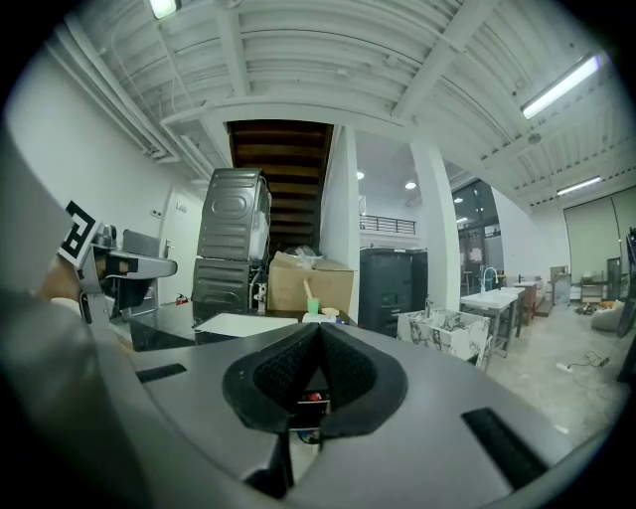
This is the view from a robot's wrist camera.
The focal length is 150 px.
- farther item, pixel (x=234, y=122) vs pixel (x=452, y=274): pixel (x=234, y=122)
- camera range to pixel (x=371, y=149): 225cm
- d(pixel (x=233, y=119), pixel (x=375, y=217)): 367cm
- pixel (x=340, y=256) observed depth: 144cm
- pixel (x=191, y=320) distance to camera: 55cm
